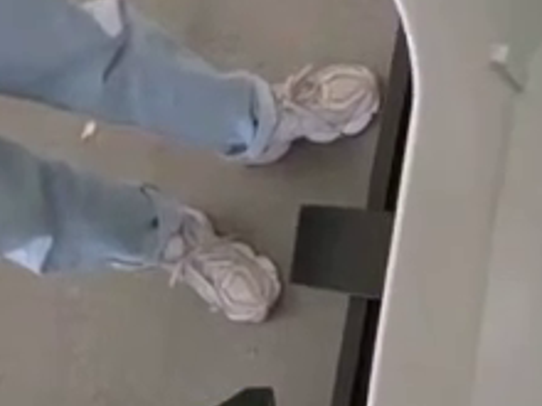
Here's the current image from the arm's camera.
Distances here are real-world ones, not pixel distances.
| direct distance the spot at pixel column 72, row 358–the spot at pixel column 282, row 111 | 21.2 in |
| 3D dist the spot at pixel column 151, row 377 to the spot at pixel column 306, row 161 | 15.9 in |
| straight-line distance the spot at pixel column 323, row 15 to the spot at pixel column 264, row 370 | 19.5 in |
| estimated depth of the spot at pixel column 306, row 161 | 43.6 in |
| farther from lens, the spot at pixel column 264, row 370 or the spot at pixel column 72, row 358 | the spot at pixel column 72, row 358 |
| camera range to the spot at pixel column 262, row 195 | 44.7 in |
